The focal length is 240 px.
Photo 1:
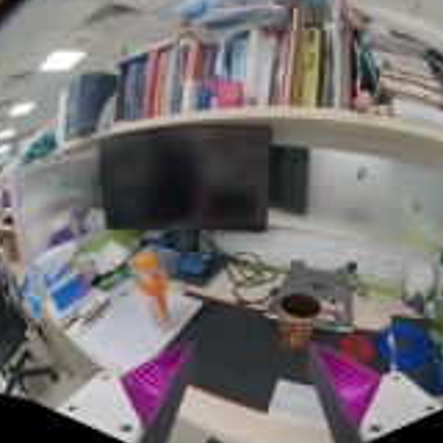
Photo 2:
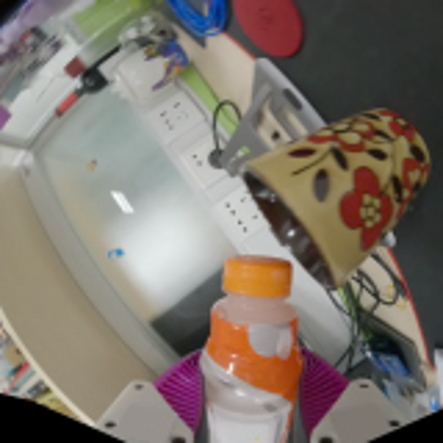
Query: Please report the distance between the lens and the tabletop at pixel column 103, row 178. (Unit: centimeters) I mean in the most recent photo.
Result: 46.9
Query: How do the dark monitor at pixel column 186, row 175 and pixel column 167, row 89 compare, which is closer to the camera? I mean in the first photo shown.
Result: pixel column 167, row 89
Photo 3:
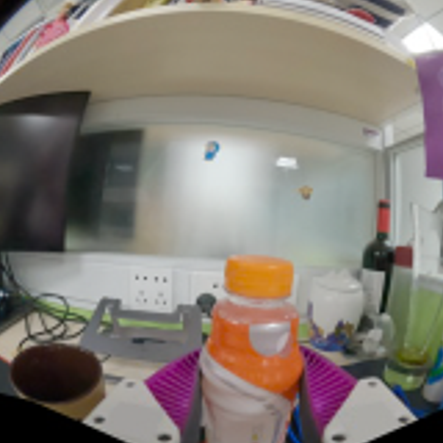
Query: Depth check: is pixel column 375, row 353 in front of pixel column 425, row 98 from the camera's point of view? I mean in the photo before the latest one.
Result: no
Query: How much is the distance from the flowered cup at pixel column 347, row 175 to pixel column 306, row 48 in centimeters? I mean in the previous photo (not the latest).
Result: 12.8
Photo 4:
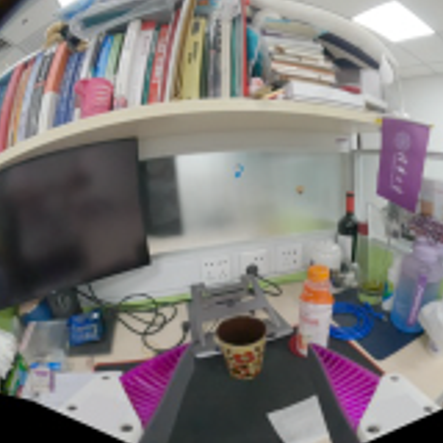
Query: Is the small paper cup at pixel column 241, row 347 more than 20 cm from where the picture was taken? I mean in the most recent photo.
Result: yes
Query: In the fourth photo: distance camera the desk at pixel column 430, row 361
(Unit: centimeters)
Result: 29.3
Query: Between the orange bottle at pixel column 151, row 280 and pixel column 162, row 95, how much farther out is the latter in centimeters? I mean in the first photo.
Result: 15.7
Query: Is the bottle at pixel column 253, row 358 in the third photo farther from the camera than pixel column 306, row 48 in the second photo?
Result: no
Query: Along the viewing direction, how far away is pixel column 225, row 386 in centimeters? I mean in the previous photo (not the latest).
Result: 8.8
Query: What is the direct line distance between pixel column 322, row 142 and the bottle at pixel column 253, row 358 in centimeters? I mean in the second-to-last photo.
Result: 48.0
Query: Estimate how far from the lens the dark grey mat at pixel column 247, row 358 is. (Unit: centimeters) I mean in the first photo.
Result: 43.7
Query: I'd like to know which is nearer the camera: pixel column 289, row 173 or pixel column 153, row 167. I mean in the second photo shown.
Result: pixel column 289, row 173
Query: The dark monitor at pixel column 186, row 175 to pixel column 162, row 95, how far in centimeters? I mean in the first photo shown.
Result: 25.9
